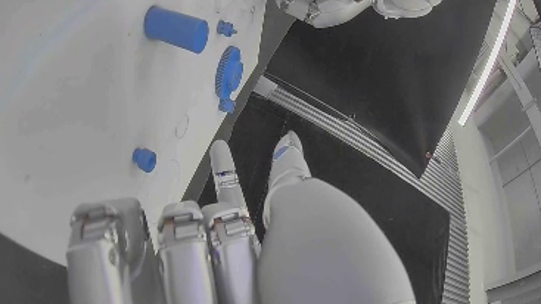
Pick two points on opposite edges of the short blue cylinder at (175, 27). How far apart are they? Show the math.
Actual span ≈ 1.5 cm
Endpoints: (171, 44), (180, 13)
Apparent span = √((180 - 171)² + (44 - 13)²) = 32 px
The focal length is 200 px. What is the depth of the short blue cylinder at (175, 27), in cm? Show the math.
Distance = focal length · actual span / apparent span = 200 · 1.5 / 32 = 9.4 cm
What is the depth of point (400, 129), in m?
1.046
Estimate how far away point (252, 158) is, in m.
0.872
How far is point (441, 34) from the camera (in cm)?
66.1
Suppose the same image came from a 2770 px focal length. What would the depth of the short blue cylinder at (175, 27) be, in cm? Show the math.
Distance = focal length · actual span / apparent span = 2770 · 1.5 / 32 = 129.8 cm
